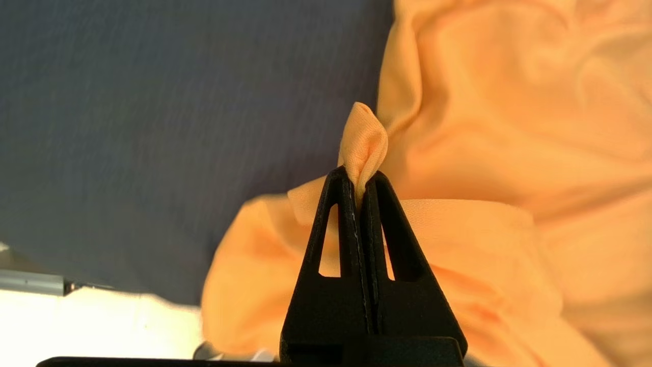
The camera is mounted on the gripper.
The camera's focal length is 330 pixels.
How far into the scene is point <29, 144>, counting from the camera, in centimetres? 19.3 cm
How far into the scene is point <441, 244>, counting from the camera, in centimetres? 14.9 cm
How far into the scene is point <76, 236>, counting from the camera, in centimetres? 20.1 cm
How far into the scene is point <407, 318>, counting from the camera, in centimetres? 7.4 cm
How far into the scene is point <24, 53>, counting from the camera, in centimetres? 18.4 cm
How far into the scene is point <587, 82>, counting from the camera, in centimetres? 14.8 cm
